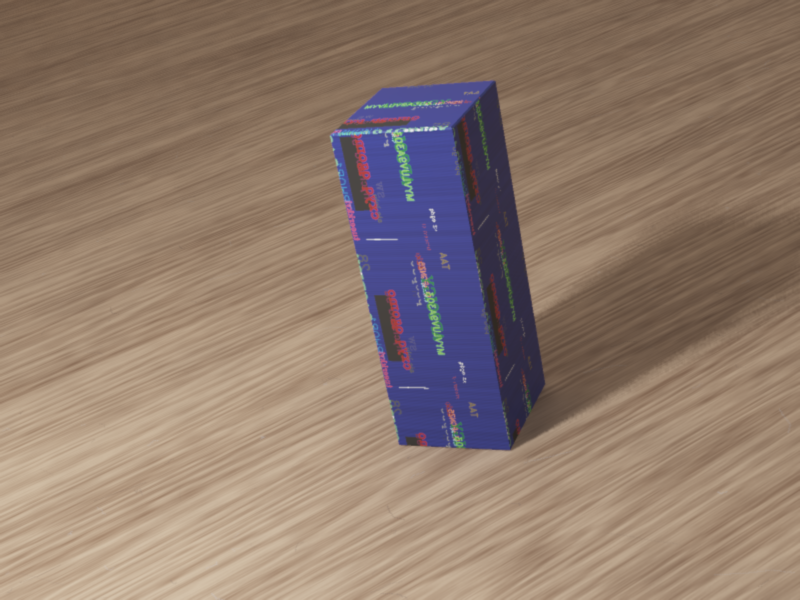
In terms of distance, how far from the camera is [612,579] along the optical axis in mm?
633

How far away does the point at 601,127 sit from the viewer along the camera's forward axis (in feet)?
3.925

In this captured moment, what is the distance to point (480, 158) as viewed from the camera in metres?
0.705

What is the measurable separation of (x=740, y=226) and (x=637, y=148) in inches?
7.75

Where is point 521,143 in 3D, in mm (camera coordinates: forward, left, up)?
(1198, -109, 140)

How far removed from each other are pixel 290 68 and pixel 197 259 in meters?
0.543

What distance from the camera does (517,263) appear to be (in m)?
0.760

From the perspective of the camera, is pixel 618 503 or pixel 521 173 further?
pixel 521 173

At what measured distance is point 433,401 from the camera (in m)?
0.753

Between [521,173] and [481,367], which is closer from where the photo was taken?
[481,367]

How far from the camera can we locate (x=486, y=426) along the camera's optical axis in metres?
0.747

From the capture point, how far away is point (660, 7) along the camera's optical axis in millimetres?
1515

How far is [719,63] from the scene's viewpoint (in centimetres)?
129.5

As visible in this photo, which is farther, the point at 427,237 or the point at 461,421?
the point at 461,421

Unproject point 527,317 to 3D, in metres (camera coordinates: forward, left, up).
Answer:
(0.776, -0.074, -0.010)

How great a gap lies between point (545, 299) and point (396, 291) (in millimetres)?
210

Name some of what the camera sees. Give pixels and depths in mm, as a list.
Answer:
- box (442, 262): 707 mm

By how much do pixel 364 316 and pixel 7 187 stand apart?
586 millimetres
